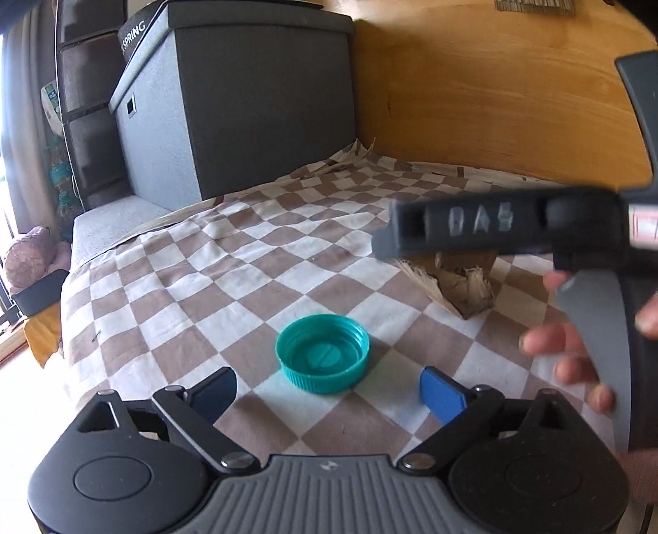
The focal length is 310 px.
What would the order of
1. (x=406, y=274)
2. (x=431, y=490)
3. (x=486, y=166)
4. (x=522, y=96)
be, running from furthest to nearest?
(x=486, y=166)
(x=522, y=96)
(x=406, y=274)
(x=431, y=490)

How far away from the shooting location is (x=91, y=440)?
0.180ft

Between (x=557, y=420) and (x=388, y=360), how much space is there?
4.15 inches

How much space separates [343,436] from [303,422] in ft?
0.068

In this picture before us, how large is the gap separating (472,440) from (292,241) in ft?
0.903

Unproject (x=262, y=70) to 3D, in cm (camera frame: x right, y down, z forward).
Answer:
(-10.2, -36.0, 37.4)

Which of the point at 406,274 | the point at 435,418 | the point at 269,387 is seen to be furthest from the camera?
the point at 406,274

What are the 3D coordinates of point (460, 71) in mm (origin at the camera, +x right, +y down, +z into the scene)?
(222, -385, 373)

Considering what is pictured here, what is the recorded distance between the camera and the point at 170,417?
75 millimetres

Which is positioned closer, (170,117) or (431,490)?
(431,490)

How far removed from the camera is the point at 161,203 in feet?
1.929

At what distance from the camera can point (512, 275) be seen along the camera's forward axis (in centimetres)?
22.8

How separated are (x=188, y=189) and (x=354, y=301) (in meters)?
0.370

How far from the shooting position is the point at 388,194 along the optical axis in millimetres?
420

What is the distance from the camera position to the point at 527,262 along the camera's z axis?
0.244 meters

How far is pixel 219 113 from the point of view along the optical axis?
0.365m

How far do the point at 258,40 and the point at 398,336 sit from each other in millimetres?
478

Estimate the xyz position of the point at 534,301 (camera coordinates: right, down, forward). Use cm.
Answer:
(15.8, 0.1, 19.7)

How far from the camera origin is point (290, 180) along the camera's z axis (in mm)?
478

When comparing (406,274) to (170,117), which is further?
(170,117)

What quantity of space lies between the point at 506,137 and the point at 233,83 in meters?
0.435

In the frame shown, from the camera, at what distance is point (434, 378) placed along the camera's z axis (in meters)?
0.127

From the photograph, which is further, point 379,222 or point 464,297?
point 379,222
